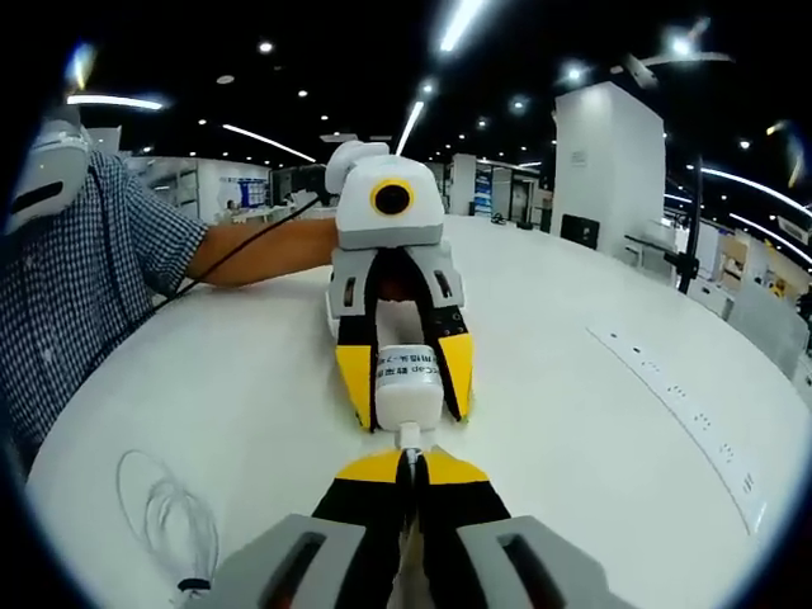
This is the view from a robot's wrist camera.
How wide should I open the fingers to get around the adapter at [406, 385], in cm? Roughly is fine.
Roughly 3cm.
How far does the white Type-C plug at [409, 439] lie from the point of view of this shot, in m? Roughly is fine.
Roughly 0.13m.
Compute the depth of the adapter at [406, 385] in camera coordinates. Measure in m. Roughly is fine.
Roughly 0.13m.
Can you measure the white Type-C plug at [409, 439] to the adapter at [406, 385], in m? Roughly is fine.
Roughly 0.03m.
